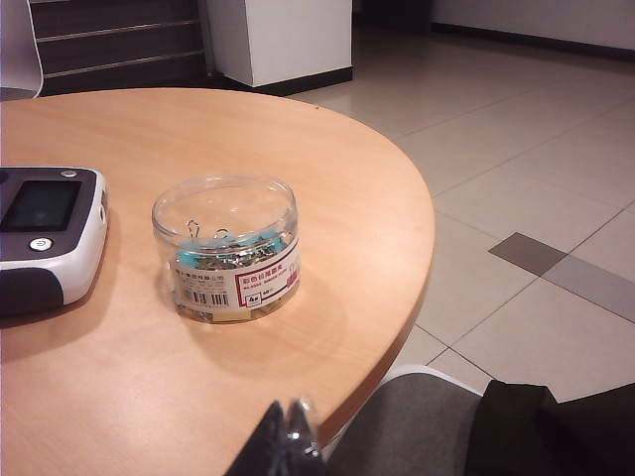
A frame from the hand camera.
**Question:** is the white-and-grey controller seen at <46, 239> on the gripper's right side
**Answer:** No

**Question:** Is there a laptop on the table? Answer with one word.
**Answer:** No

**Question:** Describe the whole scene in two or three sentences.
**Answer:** A light wooden table with a rounded edge holds a clear round container of clips and, to its left, a white and dark grey device with a small screen. A grey seat with a white edge and some black material are at the bottom right, beside the table. The floor behind is covered with pale tiles, with a darker strip on the right.

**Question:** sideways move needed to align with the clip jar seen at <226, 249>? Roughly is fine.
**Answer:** Left 0.05 m

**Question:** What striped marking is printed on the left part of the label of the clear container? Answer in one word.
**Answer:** Barcode

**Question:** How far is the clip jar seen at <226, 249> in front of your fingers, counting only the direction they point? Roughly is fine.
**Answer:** 0.17 m

